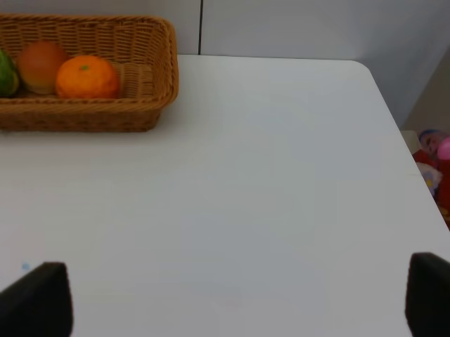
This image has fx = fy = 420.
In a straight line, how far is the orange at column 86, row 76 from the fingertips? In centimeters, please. roughly 44 cm
